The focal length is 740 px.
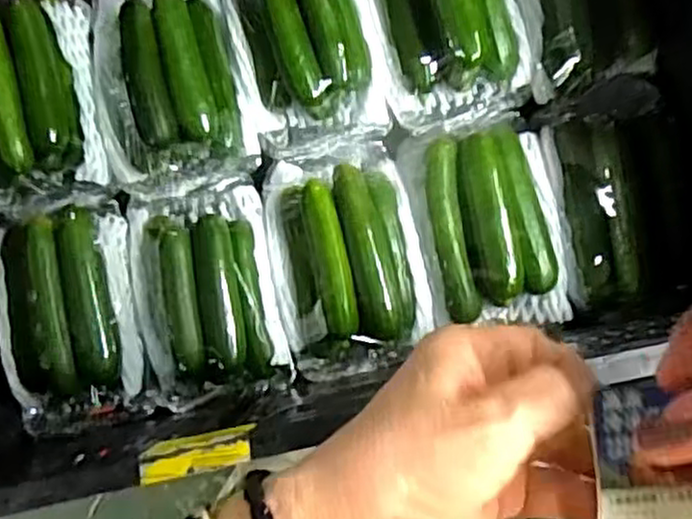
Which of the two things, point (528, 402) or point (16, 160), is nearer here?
point (528, 402)

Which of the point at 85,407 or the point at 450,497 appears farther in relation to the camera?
the point at 85,407

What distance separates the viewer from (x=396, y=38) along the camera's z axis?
59.6cm

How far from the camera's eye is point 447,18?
0.558 m

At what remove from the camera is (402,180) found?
594mm

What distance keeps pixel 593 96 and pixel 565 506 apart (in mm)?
394

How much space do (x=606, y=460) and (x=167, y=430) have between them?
0.392 meters

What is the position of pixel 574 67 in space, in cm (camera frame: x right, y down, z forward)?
(17.8, -14.9, 57.7)

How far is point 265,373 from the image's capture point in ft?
1.887

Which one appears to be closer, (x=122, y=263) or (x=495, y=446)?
(x=495, y=446)

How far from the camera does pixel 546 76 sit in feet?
1.923

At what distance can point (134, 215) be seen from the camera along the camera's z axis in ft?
1.959

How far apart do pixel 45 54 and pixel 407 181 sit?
0.298m

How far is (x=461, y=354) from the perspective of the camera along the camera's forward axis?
0.280m

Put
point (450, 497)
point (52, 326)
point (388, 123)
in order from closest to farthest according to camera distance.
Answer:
point (450, 497), point (52, 326), point (388, 123)

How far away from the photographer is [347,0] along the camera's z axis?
58.4 cm

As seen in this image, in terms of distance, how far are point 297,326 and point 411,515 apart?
0.351 metres

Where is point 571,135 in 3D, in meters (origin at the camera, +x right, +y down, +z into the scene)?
(0.177, -0.098, 0.580)

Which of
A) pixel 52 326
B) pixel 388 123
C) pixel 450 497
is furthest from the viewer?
pixel 388 123

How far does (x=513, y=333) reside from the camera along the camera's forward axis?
11.90 inches

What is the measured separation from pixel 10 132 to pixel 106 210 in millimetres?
90

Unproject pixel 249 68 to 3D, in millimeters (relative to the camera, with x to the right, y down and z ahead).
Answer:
(-76, -150, 583)

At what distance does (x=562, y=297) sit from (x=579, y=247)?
42mm
